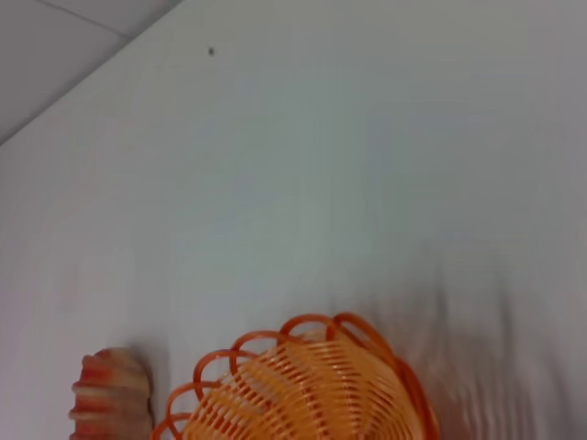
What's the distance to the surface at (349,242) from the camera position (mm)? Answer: Its depth is about 270 millimetres.
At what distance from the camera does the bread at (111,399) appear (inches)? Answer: About 13.6 inches from the camera.
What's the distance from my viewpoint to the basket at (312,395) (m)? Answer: About 0.234 metres from the camera.
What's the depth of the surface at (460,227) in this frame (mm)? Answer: 229 millimetres or so.
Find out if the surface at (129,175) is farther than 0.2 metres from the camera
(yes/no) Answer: yes
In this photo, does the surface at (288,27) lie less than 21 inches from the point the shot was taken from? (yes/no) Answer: yes
